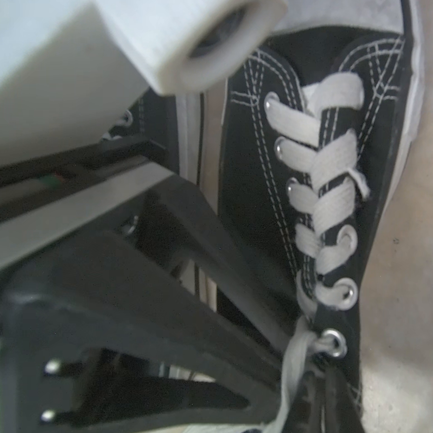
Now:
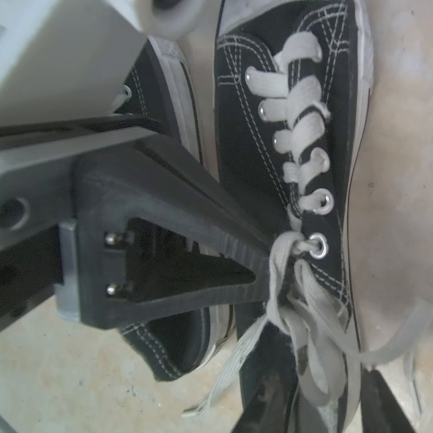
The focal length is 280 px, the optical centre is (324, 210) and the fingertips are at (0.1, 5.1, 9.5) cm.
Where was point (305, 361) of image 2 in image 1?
out of view
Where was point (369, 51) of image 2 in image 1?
[419, 100]
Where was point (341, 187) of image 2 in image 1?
[364, 258]
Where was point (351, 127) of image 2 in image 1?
[384, 190]
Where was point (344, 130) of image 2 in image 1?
[381, 194]
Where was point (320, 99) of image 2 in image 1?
[356, 162]
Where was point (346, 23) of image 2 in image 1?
[400, 64]
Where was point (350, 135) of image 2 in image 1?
[382, 200]
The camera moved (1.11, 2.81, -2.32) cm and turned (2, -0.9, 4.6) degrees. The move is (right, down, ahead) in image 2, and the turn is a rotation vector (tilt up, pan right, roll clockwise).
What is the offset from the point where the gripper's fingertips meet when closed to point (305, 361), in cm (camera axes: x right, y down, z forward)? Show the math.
Match in image 1: out of view, so can't triangulate
Depth ≈ 10.3 cm
Right of the camera ≈ -0.7 cm
Down from the camera ≈ 5.2 cm
From the fingertips = (right, down, depth) − fingertips = (-0.7, 5.2, 10.3) − (0.1, 5.1, 9.5) = (-0.8, 0.1, 0.8) cm
Would the fingertips close on that exact spot? maybe
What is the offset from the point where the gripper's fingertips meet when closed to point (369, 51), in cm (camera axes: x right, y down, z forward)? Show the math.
Match in image 1: (419, 100)
Lens distortion: small, but non-square pixels can throw off triangulation
Depth ≈ 12.9 cm
Right of the camera ≈ 2.1 cm
Down from the camera ≈ -6.8 cm
From the fingertips = (right, down, depth) − fingertips = (2.1, -6.8, 12.9) − (0.1, 5.1, 9.5) = (2.0, -11.9, 3.4) cm
Would the fingertips close on that exact spot? no
